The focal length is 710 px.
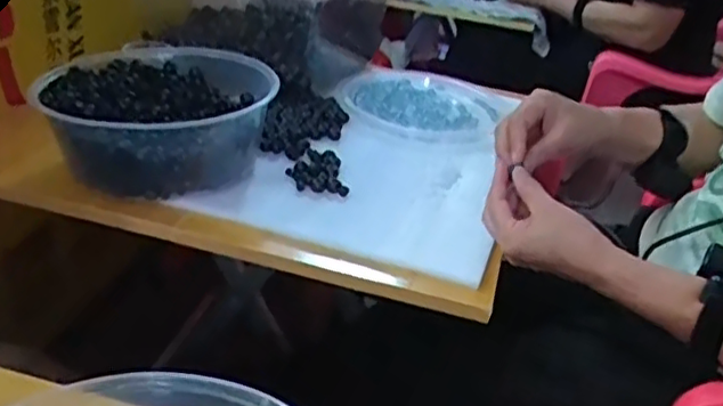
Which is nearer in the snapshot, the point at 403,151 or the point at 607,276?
the point at 607,276

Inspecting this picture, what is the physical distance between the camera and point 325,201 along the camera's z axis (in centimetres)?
70.8

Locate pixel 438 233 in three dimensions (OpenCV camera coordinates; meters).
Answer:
(0.077, 0.030, 0.706)

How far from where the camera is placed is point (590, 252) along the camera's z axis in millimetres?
590

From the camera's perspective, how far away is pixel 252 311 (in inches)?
34.86

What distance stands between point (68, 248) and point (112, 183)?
0.462m

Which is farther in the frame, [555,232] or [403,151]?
[403,151]

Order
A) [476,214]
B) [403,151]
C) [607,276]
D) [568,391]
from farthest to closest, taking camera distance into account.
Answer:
[403,151] > [476,214] > [568,391] > [607,276]

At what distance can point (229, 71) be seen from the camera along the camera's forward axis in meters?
0.781

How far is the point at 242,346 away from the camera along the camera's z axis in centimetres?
90.4

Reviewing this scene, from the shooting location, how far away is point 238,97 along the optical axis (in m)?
0.769

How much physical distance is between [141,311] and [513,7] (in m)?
0.898

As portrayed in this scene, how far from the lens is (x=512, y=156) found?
2.184ft

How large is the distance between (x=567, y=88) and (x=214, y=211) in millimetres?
967

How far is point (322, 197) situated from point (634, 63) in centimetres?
80.3

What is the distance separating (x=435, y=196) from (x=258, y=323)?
0.290 m

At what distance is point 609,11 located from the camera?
123.2cm

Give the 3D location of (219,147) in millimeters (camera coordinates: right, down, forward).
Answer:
(-135, -52, 674)

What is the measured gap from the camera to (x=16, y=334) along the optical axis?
0.991m

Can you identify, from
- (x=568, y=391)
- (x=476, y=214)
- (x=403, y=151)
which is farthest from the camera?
(x=403, y=151)

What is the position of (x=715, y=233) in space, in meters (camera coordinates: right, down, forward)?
(0.310, 0.026, 0.623)

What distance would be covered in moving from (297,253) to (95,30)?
48.0 centimetres

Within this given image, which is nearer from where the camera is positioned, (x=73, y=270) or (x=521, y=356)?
(x=521, y=356)
